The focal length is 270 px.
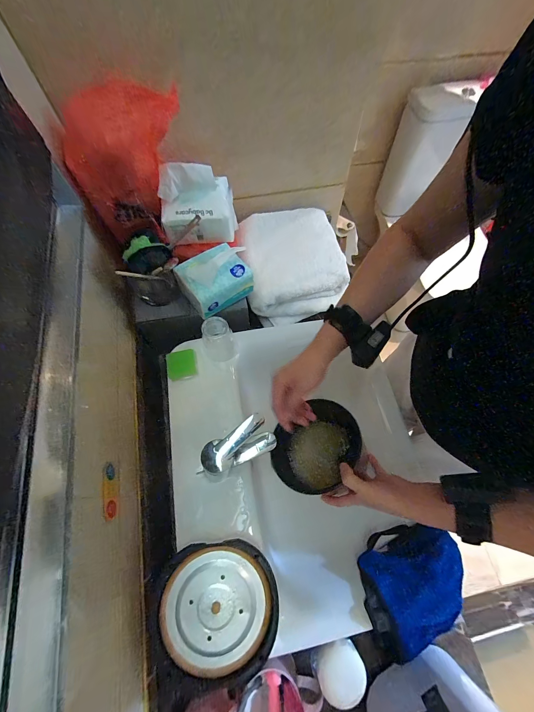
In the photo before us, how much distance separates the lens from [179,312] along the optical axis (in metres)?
0.590

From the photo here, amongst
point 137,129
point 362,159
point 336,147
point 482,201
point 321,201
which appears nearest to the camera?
point 482,201

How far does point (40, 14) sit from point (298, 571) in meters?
0.903

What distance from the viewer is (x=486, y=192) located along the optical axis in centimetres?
31.5

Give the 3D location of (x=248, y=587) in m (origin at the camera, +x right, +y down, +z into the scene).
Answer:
(-0.027, 0.335, 0.364)

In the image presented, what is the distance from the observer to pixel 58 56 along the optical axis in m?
0.502

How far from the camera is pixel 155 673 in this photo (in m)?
0.351

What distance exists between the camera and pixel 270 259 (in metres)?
0.653

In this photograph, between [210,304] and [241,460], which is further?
[210,304]

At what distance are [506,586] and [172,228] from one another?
1.539 m

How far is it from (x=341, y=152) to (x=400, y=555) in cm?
82.5

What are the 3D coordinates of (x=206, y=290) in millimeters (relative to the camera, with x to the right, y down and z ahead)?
(-108, -115, 516)

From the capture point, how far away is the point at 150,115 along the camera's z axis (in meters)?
0.466

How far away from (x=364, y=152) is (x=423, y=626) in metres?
1.457

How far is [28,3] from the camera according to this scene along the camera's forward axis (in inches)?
16.60

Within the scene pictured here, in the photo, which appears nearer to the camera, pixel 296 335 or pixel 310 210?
pixel 296 335

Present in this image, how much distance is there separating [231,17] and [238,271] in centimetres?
34.5

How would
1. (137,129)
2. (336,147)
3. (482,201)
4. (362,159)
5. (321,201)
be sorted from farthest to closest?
1. (362,159)
2. (321,201)
3. (336,147)
4. (137,129)
5. (482,201)

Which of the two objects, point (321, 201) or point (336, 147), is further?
point (321, 201)

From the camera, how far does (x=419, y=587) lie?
379mm

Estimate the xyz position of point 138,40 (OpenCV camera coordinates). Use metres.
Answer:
(-0.204, -0.503, 0.505)

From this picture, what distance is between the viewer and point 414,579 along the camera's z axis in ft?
1.265

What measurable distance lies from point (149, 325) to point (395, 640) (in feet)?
2.256
